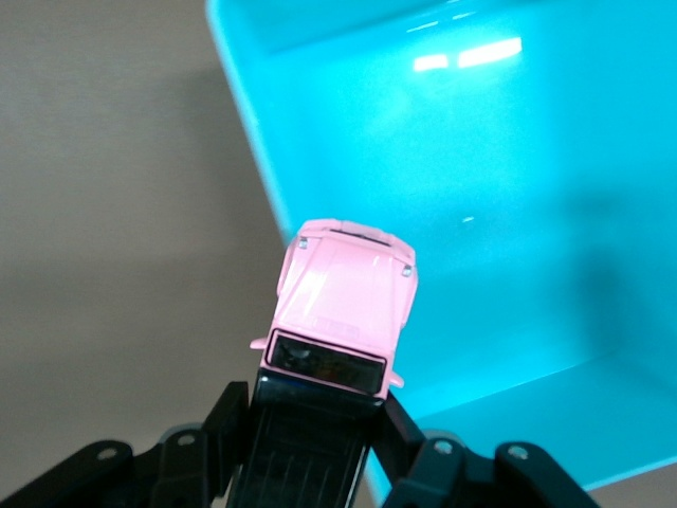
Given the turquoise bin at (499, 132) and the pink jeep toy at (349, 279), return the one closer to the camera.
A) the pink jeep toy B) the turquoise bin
A
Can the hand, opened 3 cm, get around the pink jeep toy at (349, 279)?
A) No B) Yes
A
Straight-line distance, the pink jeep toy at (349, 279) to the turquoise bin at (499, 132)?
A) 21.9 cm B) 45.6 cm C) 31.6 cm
A
